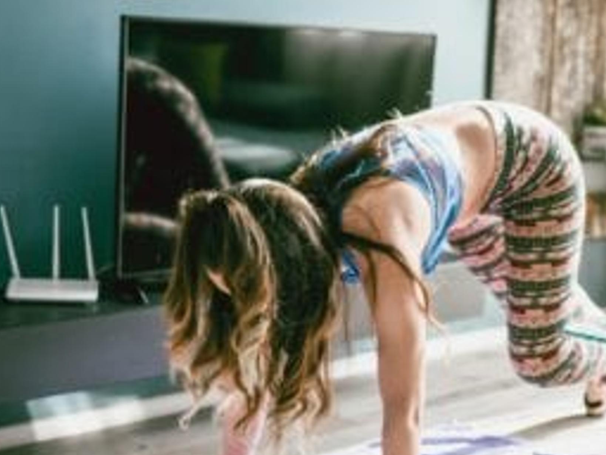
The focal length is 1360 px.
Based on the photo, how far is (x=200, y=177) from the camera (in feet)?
10.7

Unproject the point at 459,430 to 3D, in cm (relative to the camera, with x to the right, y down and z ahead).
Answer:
(38, 50, 330)

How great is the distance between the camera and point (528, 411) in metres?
3.51

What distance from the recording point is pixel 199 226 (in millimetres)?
2025

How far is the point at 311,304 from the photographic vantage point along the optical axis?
2086 mm

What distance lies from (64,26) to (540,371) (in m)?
1.39

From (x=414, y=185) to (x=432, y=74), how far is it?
150cm

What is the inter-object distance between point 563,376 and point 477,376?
3.96 feet

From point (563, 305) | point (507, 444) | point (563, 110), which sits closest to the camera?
point (563, 305)

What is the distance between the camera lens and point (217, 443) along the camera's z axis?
325 cm

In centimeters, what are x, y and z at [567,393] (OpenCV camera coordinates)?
(72, 45, 367)

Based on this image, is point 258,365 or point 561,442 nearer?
point 258,365

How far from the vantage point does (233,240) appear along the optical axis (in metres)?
1.99

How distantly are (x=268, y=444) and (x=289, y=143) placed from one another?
2.57ft

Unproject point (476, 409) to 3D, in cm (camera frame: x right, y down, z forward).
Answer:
(45, 48, 353)

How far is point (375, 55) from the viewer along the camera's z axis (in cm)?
356

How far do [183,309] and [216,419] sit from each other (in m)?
0.59

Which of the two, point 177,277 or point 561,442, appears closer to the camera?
point 177,277

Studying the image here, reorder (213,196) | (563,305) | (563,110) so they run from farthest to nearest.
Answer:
(563,110) > (563,305) > (213,196)

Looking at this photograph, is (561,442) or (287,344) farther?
(561,442)

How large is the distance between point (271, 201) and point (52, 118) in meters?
1.32

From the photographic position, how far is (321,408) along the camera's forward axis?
2149mm

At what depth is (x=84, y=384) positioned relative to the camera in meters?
3.01
